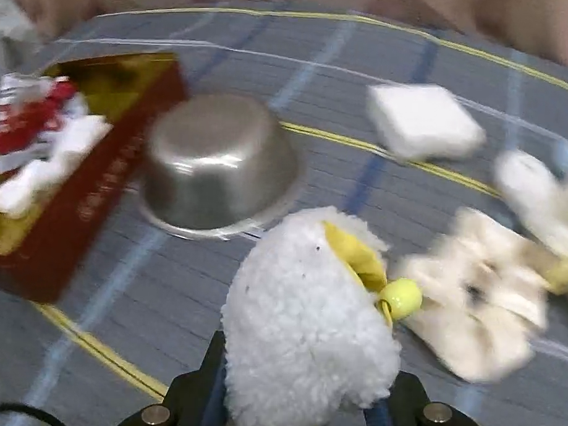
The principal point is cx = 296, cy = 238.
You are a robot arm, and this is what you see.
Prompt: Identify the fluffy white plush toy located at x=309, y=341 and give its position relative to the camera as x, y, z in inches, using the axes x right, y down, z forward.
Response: (0.1, 0.9, 3.3)

